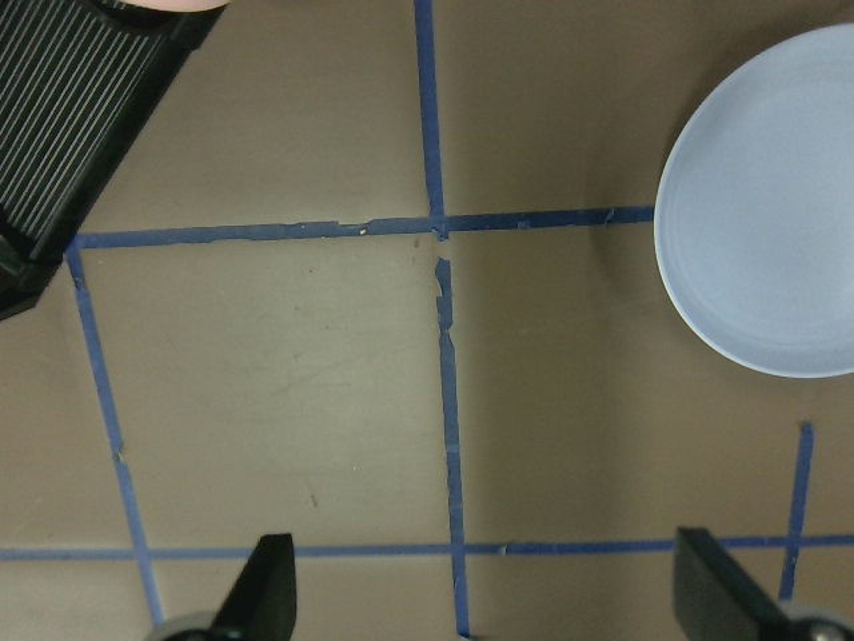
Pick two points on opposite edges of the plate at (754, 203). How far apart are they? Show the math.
Physical size ≈ 17.9 cm
Edge pixels: (753, 59), (753, 367)
Size in pixels = 367 - 59 = 308 px
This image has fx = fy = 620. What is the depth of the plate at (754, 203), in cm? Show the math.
Depth = focal length · physical size / size in pixels = 620 · 17.9 / 308 = 36.0 cm
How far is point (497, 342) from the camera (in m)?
0.408
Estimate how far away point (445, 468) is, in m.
0.437
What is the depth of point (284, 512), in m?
0.453
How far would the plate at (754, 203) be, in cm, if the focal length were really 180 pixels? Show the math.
Depth = focal length · physical size / size in pixels = 180 · 17.9 / 308 = 10.5 cm
